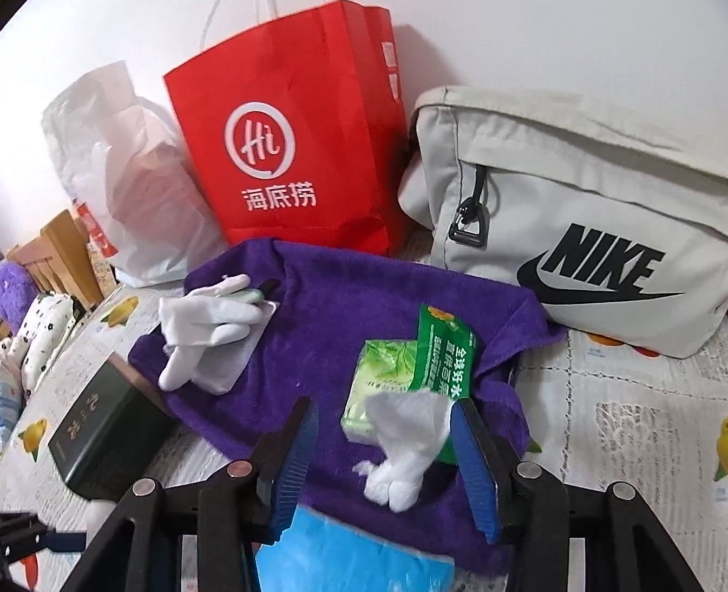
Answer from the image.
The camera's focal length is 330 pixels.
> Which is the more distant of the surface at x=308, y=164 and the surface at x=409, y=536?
surface at x=308, y=164
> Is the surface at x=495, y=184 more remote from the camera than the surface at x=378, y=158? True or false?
False
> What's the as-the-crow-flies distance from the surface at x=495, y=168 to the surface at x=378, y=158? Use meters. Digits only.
0.111
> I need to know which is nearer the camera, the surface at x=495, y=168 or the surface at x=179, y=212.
surface at x=495, y=168
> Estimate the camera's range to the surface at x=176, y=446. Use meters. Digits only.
0.230
